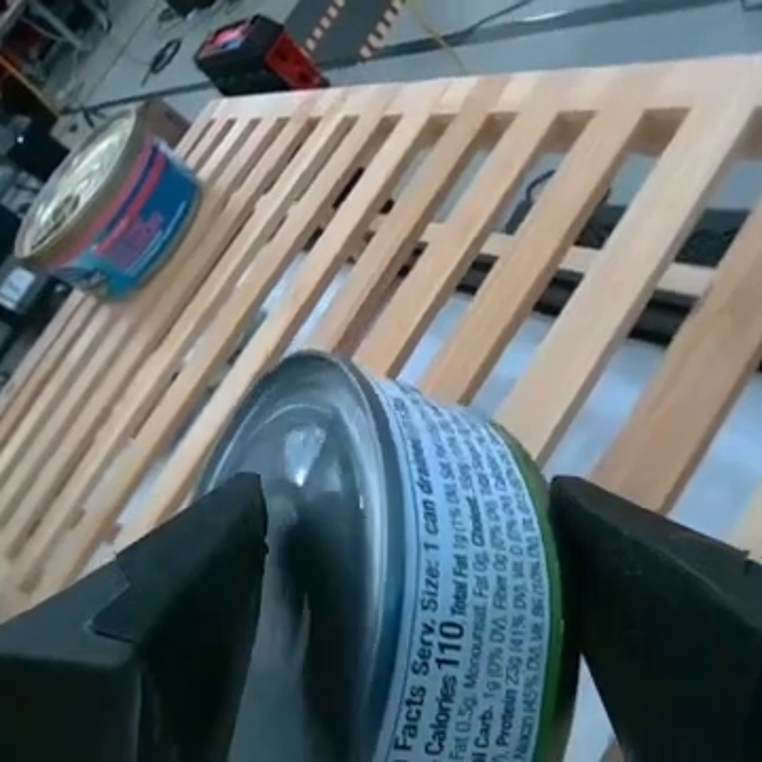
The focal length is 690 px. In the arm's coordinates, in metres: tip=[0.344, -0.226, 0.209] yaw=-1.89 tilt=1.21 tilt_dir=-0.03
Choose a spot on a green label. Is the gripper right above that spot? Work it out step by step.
Green label: at (454, 572)
Where the gripper would land: (412, 500)
Offset right in the picture ≈ 0.011 m
Offset up in the picture ≈ -0.022 m
Picture right, in the arm's axes = (cos(yaw), sin(yaw)) = (cos(-1.89), sin(-1.89)) = (-0.314, -0.949)
Picture up, in the arm's axes = (-sin(yaw), cos(yaw)) = (0.949, -0.314)
Move = offset right × picture right + offset up × picture up = 0.011 × (-0.314, -0.949) + (-0.022) × (0.949, -0.314) = (-0.024, -0.004) m
New position = tip + move = (0.344, -0.226) + (-0.024, -0.004) = (0.320, -0.230) m
Length of the move = √((-0.024)² + (-0.004)²) = 0.024 m
Lined up (within 0.02 m)? 0.024 ≥ 0.02, so no
